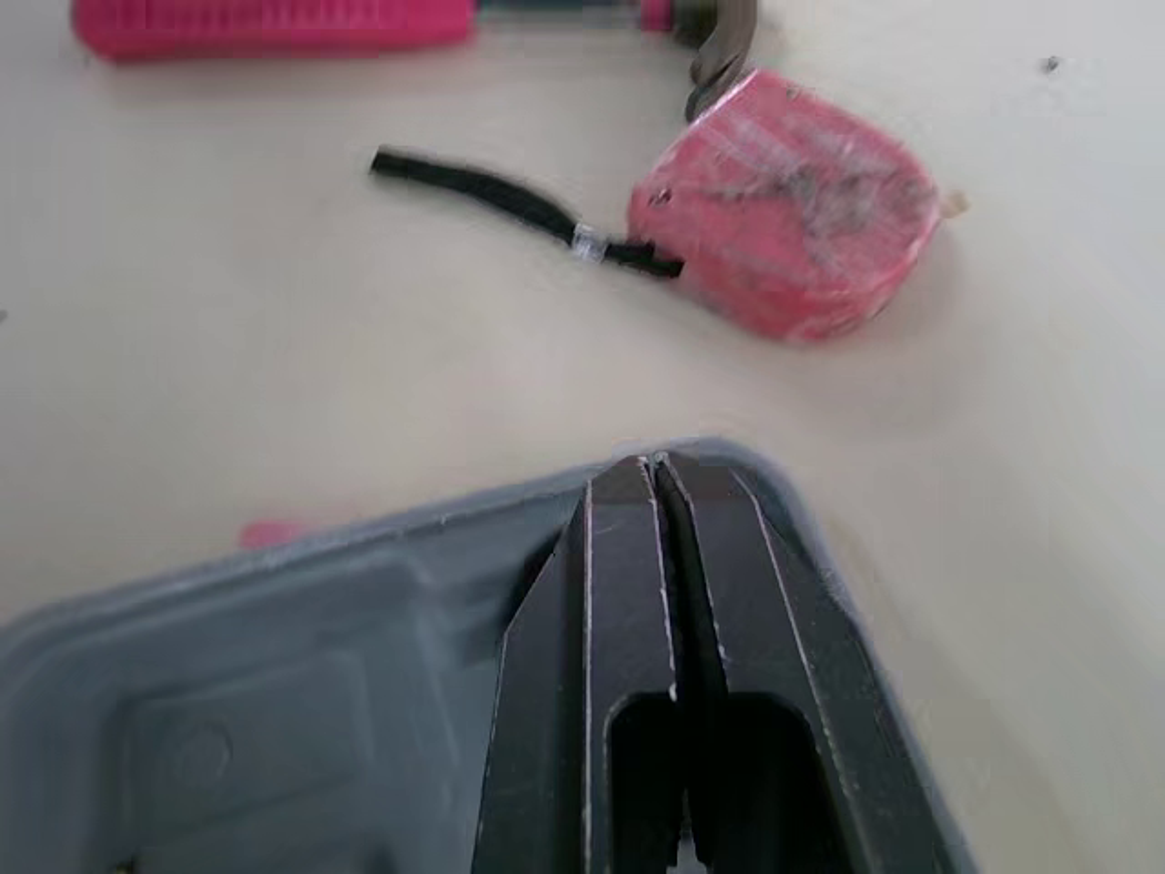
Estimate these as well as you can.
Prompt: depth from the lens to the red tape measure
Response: 5.7 inches

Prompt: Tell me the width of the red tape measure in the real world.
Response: 2.2 inches

